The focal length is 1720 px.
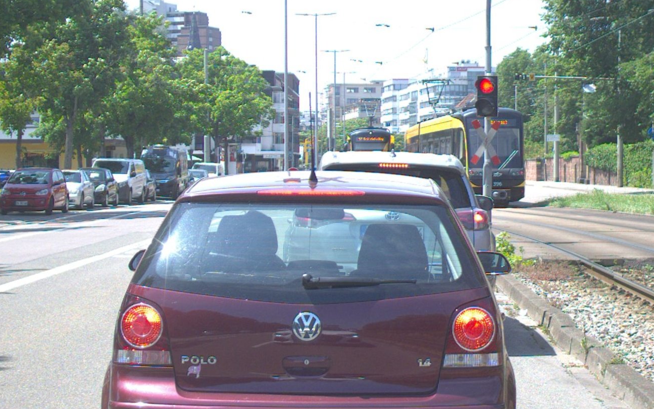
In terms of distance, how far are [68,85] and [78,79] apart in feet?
1.49

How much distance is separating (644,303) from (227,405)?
13357 mm

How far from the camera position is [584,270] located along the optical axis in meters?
23.8

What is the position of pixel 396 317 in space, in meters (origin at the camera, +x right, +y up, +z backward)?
(0.25, -0.41, -6.35)

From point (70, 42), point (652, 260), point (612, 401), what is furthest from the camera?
point (70, 42)

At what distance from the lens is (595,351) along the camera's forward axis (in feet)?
43.9

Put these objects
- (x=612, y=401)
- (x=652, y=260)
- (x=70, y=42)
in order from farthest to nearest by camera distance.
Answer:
(x=70, y=42) > (x=652, y=260) > (x=612, y=401)

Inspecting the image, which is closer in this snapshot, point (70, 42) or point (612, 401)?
point (612, 401)

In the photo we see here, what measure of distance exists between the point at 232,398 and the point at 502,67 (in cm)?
2510

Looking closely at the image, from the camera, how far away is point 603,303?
755 inches

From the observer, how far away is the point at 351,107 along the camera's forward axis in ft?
229

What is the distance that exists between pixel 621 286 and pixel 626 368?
944 centimetres

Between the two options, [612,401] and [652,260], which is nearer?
[612,401]

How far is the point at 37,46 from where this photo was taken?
63808 mm

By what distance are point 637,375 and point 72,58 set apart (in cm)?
5448

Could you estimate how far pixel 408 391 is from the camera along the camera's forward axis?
6366mm

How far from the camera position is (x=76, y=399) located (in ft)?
36.4

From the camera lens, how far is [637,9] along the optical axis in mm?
76120

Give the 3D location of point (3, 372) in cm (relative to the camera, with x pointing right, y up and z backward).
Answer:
(-233, -120, -1249)

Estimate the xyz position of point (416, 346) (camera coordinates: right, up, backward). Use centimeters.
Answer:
(33, -52, -634)

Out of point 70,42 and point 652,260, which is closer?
point 652,260

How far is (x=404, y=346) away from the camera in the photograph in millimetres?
6350

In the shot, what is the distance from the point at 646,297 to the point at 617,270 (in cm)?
343
